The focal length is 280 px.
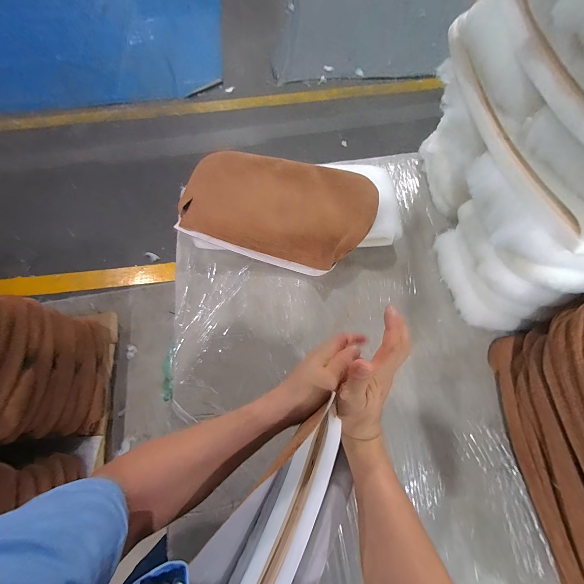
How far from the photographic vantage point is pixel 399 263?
64.4 cm

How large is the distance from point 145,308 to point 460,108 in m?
1.507

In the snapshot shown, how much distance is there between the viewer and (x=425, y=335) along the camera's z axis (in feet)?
1.911

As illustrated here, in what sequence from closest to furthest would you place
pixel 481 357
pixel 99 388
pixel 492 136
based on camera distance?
pixel 492 136 → pixel 481 357 → pixel 99 388

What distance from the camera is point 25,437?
2.824 ft

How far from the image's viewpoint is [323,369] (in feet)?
1.146

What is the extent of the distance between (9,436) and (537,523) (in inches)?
50.31

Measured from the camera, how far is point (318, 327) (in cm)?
59.7

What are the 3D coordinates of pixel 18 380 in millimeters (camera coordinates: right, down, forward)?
(-853, 277, 872)

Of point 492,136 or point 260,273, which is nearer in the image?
point 492,136

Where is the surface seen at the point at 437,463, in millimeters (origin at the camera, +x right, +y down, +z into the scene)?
(260, 306, 498)

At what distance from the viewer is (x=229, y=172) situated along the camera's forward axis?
667mm

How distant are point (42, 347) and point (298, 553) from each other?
110.1 centimetres

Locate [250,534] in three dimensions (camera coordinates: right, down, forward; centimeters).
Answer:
(-4.8, 28.2, 32.4)

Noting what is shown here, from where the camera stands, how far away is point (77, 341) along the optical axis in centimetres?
111.7

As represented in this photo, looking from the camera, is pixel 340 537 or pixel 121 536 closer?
pixel 121 536

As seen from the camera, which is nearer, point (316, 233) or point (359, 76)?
point (316, 233)

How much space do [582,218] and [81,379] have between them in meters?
1.463

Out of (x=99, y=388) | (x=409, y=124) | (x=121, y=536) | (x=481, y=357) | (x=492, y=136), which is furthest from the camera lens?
(x=409, y=124)

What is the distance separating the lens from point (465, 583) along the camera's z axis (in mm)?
438

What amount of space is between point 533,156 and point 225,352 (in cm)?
58.8

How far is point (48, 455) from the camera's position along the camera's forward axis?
106.0 centimetres

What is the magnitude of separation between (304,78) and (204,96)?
74.0 cm
